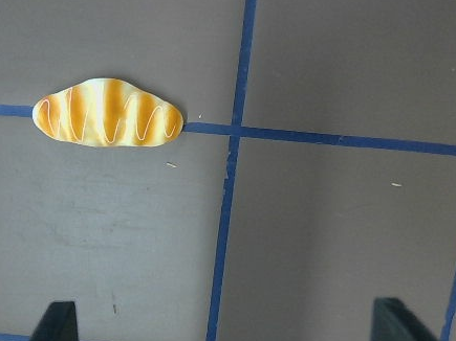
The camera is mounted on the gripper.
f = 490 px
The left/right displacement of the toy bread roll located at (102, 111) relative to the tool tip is 9.4 cm left.
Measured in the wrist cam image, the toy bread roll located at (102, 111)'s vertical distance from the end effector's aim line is 5.3 cm up.
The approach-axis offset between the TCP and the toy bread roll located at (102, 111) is 28.6 cm.
